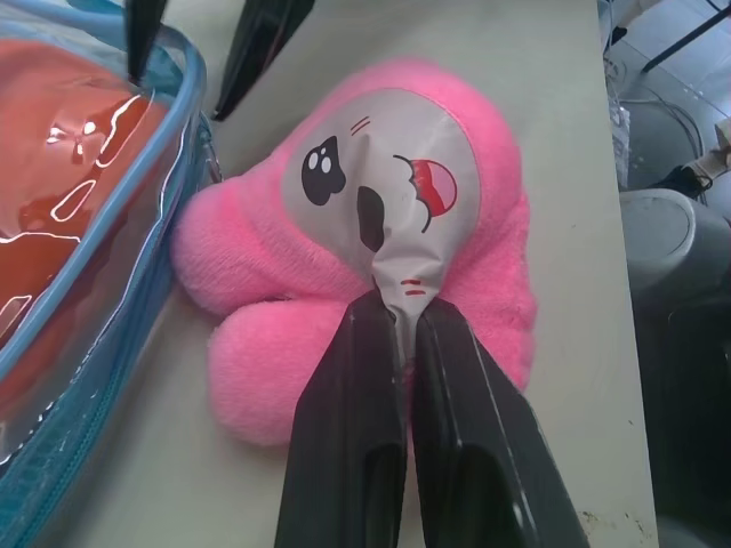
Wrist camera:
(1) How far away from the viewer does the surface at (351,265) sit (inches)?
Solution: Maybe 4.1 in.
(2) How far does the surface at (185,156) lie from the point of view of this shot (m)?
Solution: About 0.125 m from the camera.
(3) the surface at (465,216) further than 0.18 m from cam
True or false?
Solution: False
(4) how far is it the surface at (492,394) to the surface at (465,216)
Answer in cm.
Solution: Straight line: 4.2 cm.
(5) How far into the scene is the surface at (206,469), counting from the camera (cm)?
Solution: The camera is 11.1 cm from the surface at (206,469).
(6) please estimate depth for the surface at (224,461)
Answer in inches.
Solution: Around 4.4 in.
